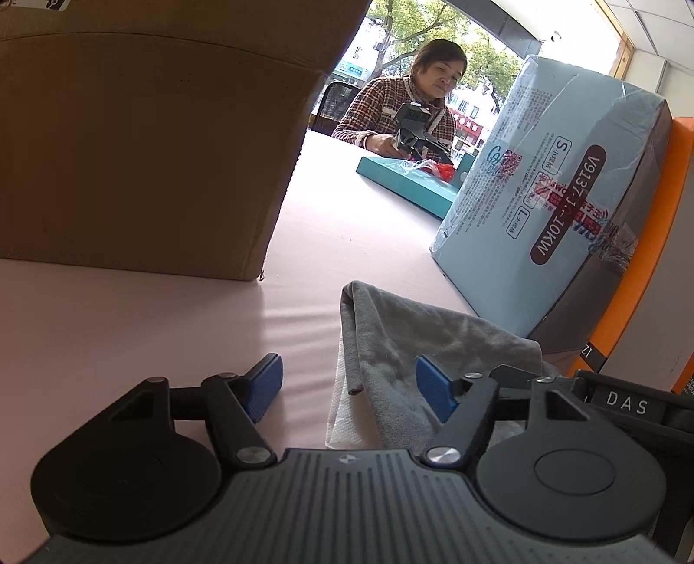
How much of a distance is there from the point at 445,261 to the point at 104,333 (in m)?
0.309

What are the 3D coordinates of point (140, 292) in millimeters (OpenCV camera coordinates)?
(-111, 5, 147)

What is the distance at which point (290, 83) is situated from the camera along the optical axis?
0.119 metres

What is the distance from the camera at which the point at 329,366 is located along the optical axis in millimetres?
165

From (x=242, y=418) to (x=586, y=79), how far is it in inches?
12.59

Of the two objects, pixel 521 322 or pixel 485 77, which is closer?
pixel 521 322

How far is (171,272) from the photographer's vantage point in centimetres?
16.3

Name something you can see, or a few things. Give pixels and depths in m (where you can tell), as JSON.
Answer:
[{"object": "pale pink tabletop", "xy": [130, 330], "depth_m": 0.128}, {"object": "orange-edged panel", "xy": [651, 243]}, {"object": "large brown cardboard box", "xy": [143, 143], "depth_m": 0.111}, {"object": "crumpled grey microfibre cloth", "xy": [417, 347]}]

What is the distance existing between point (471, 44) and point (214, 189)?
12.896 ft

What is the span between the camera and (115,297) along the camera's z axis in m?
0.136

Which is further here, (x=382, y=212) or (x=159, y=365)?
(x=382, y=212)

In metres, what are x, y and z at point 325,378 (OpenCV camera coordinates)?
(-0.011, 0.048, 0.157)

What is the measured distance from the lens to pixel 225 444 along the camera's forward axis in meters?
0.062

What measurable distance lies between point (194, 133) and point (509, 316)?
0.256 metres

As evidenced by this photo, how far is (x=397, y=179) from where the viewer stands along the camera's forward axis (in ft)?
1.741

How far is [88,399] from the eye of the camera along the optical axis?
0.091 m

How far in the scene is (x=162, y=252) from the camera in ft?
0.495

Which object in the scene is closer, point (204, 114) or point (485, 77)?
point (204, 114)
